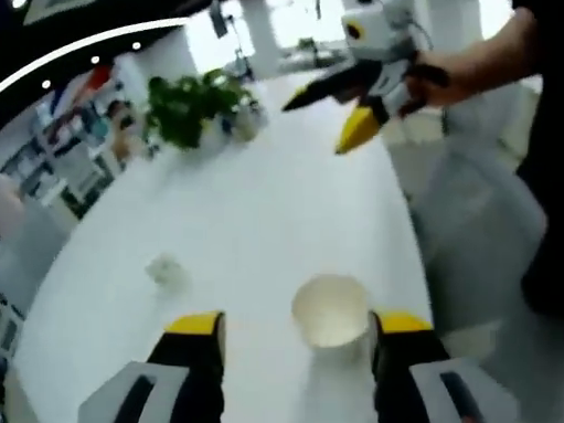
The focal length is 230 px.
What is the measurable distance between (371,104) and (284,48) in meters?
5.181

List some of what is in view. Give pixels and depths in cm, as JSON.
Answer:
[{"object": "potted plant", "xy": [195, 107], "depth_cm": 63.2}, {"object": "cream paper cup", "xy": [330, 312], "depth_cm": 18.4}, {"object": "grey chair", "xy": [471, 240], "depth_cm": 23.7}, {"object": "white table", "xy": [256, 207], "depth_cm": 49.7}]

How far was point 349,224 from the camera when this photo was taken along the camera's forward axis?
394 mm

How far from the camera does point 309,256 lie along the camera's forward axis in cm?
36.8

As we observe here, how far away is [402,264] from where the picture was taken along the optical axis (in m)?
0.309

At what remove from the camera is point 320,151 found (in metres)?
0.605

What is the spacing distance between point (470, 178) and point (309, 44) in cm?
420.8

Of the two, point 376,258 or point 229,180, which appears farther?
point 229,180

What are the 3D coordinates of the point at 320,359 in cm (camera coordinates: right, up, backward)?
(4.5, -18.0, -24.4)

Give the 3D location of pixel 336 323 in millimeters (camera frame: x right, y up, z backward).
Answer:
(44, -92, -175)

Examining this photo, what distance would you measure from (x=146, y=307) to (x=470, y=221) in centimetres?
55.3

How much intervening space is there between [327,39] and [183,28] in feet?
11.031

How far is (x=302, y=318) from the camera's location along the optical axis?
0.608 ft

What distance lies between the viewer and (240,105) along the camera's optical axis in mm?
719

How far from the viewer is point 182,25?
390.6 centimetres

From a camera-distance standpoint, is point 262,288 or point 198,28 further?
point 198,28

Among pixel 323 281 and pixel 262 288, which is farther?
pixel 262 288

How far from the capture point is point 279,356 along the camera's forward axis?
10.22 inches
